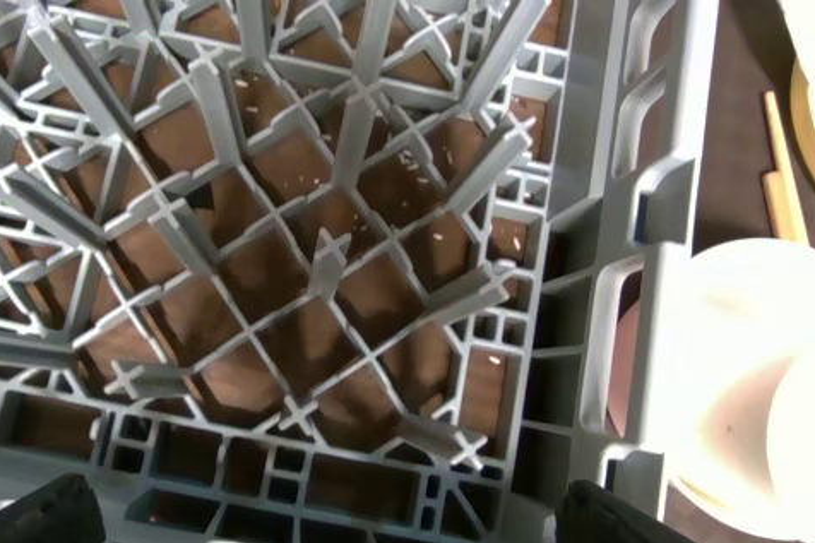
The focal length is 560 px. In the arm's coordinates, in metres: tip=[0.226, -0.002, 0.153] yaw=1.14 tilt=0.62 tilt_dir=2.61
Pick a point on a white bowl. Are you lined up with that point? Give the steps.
White bowl: pixel (769, 413)
Spot straight below the gripper: (300, 440)
Error right in the image ≈ 0.152 m
Error up in the image ≈ 0.014 m
Image right, in the arm's axes = (cos(yaw), sin(yaw)) = (cos(1.14), sin(1.14)) = (0.418, 0.909)
Image up, in the arm's axes = (-sin(yaw), cos(yaw)) = (-0.909, 0.418)
Move = error right · image right + error up · image up = 0.152 · (0.418, 0.909) + 0.014 · (-0.909, 0.418) = (0.051, 0.144) m
Goal = tip + move = (0.226, -0.002) + (0.051, 0.144) = (0.277, 0.142) m
Distance to move = √(0.051² + 0.144²) = 0.153 m
Lined up (within 0.02 m)? 0.153 ≥ 0.02, so no
